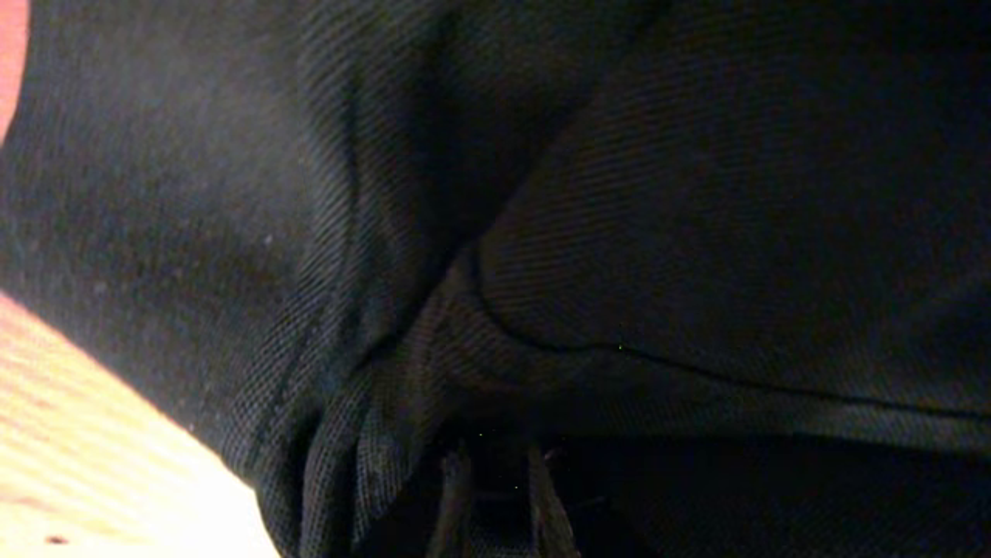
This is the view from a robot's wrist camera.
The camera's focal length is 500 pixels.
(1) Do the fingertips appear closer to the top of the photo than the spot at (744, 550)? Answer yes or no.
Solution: Yes.
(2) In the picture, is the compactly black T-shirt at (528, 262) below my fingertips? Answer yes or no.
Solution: No.
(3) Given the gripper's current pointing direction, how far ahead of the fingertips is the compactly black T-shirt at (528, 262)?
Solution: Estimated 0.01 metres.
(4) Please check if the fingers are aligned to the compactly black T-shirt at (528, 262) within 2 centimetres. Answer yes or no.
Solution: no
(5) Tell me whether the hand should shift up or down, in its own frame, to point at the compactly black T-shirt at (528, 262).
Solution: Move the gripper up.
